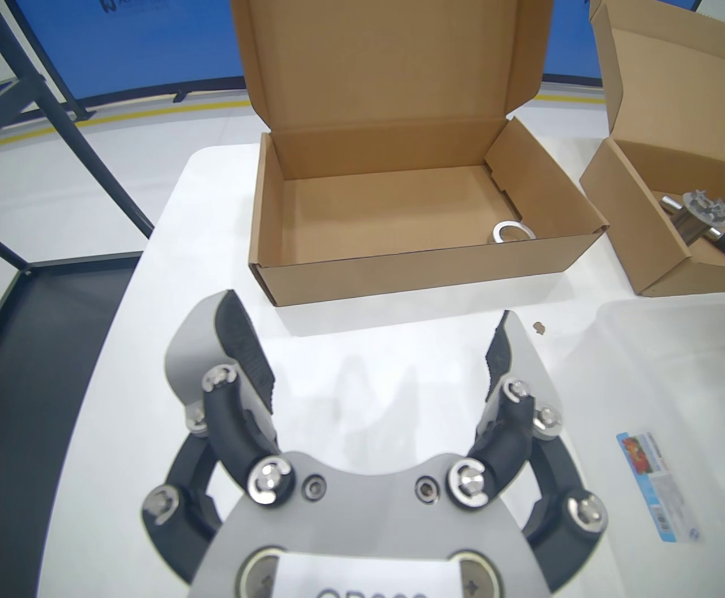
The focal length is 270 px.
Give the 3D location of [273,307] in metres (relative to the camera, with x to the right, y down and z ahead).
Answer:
(-0.085, 0.007, 0.272)

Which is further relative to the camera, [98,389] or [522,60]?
[522,60]

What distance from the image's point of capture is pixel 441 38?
29.6cm

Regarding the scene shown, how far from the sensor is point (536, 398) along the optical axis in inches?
3.15

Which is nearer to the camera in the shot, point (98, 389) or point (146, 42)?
point (98, 389)

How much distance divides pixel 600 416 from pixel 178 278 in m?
0.426

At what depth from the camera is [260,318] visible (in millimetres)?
265

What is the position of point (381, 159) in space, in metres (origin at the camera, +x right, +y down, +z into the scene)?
(0.034, -0.202, 0.384)

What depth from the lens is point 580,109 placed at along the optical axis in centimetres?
186.5

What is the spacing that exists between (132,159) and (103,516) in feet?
7.185

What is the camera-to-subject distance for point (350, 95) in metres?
0.328

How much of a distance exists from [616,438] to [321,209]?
0.370 metres

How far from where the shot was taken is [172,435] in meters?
0.209

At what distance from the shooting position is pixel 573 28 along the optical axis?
1.594m

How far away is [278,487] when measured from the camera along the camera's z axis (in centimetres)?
5.8

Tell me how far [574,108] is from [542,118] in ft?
1.281
